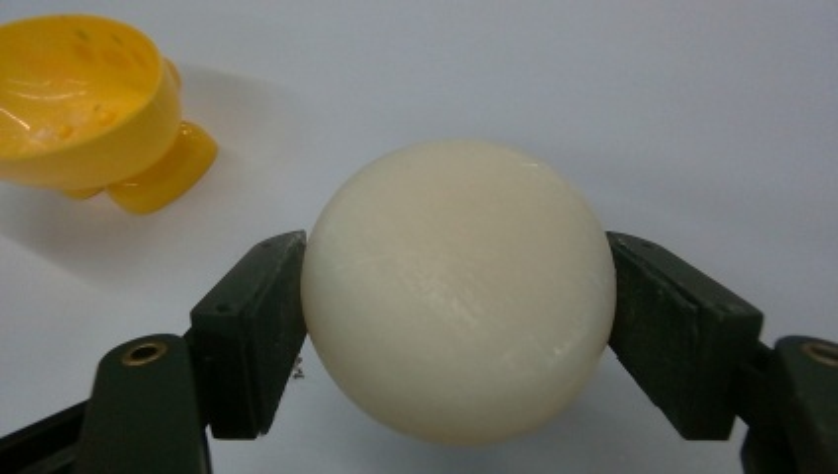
The white egg: how wide, in centimeters? Number only. 6.1
Which is nearest the camera out of the white egg and the shallow yellow dish? white egg
